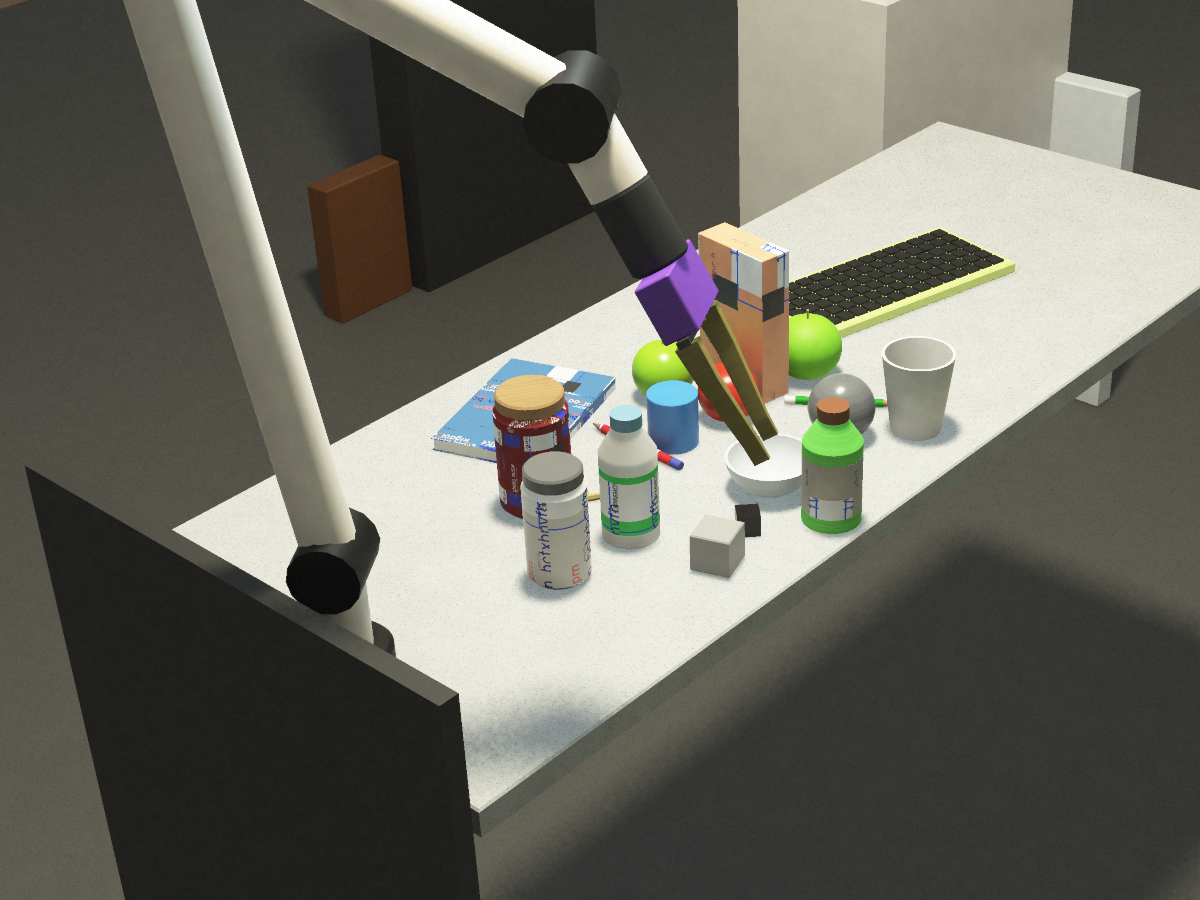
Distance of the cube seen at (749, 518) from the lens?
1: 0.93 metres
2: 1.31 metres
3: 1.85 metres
3
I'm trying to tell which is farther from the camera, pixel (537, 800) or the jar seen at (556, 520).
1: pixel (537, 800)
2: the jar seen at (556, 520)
1
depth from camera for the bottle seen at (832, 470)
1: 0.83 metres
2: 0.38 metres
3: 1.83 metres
3
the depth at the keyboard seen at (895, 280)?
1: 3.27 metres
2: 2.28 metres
2
